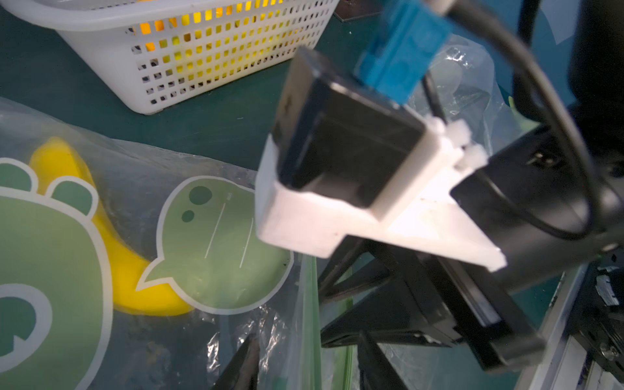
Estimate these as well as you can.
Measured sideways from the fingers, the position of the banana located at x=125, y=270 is 12 cm to the left.
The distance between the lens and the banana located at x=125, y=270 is 14 cm.
